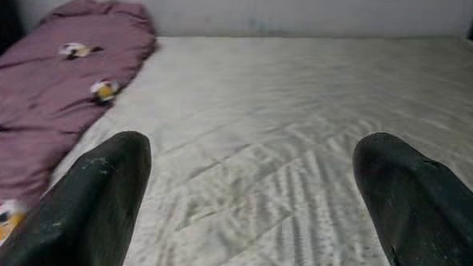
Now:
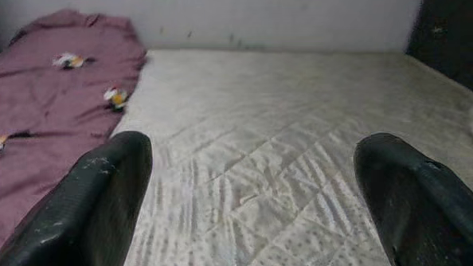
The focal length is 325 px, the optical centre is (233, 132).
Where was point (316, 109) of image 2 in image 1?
[325, 108]
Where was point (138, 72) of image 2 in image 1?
[141, 62]
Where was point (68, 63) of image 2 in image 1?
[74, 52]
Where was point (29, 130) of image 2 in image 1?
[6, 123]
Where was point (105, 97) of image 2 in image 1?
[92, 90]
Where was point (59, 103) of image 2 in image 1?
[48, 96]
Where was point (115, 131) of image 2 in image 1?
[95, 128]
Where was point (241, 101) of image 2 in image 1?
[239, 96]
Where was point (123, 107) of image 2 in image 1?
[110, 101]
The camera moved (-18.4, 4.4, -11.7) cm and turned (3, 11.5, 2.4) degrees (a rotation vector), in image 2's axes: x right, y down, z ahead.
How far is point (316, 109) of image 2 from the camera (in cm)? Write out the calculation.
In image 1: (325, 108)
Lens distortion: small
Corrected for the turn = (325, 108) rotated by (-3, -11.5, -2.4) degrees = (257, 123)
Shift in x = 257 - 316 = -59 px
Pixels from centre = 257 - 233 = 24 px
Depth = (focal length * move right - pixels from centre * move ahead) / shift = (325 * (-18.4) - 24 * (-11.7)) / (-59) = (-5980 - (-280.8)) / (-59) = -5699.2 / (-59) = 96.6 cm
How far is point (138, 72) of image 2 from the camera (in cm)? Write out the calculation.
In image 1: (141, 62)
Lens distortion: small
Corrected for the turn = (141, 62) rotated by (-3, -11.5, -2.4) degrees = (64, 80)
Shift in x = 64 - 138 = -74 px
Pixels from centre = 64 - 233 = -169 px
Depth = (focal length * move right - pixels from centre * move ahead) / shift = (325 * (-18.4) - (-169) * (-11.7)) / (-74) = (-5980 - 1977.3) / (-74) = -7957.3 / (-74) = 107.5 cm
